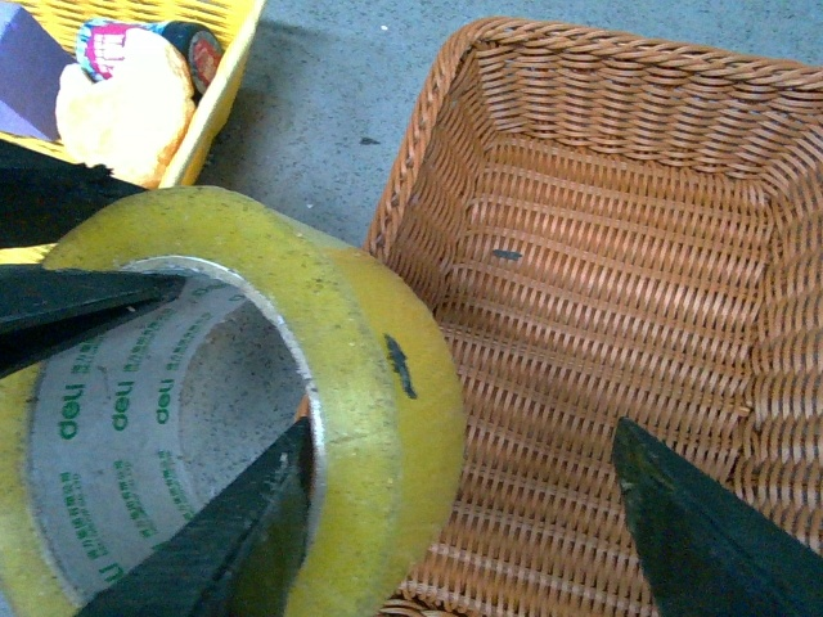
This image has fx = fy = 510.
Do you need to move left to be aligned with the tape at 280,301? yes
How far is the tape at 280,301 from the tool's pointing line, up or down, in the wrist camera image? Use cm. Number only. Use signs: + is down. -2.2
